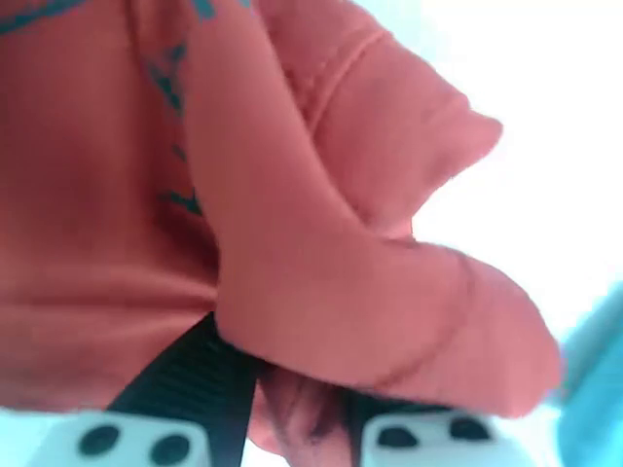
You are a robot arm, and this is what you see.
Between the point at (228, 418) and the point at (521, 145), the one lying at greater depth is the point at (521, 145).
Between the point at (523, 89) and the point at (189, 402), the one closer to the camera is the point at (189, 402).
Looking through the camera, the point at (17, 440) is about 198 millimetres away.
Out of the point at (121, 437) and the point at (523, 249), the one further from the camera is the point at (523, 249).
